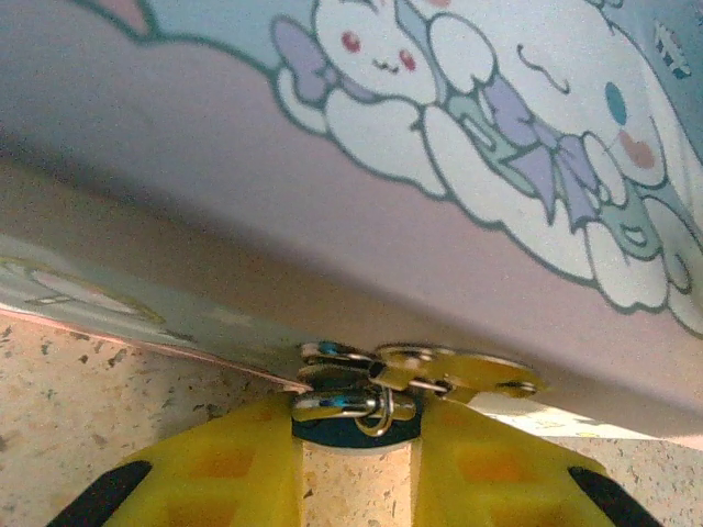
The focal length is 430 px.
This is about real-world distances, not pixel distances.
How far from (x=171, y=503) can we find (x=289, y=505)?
20 mm

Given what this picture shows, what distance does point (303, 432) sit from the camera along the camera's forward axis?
0.080 meters

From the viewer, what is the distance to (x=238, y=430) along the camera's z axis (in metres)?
0.073

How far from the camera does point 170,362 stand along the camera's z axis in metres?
0.091

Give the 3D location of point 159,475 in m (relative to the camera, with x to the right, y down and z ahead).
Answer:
(-0.027, 0.030, 0.060)

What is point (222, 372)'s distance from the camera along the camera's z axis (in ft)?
0.312

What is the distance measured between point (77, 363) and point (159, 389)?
0.053 feet

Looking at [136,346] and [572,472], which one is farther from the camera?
[136,346]

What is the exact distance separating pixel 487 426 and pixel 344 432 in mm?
26

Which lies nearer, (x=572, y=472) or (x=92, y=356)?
(x=572, y=472)

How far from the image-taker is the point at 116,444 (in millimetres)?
82

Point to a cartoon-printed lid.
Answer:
[328, 142]

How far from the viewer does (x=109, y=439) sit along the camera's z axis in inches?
3.20

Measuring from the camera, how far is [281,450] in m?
0.068

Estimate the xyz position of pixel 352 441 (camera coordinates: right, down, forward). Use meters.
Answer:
(0.000, 0.033, 0.079)

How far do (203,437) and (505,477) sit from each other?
1.92 inches

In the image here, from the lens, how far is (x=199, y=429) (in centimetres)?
7.3

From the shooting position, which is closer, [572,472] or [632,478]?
[572,472]

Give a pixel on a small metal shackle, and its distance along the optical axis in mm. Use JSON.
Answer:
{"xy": [343, 408], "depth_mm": 71}
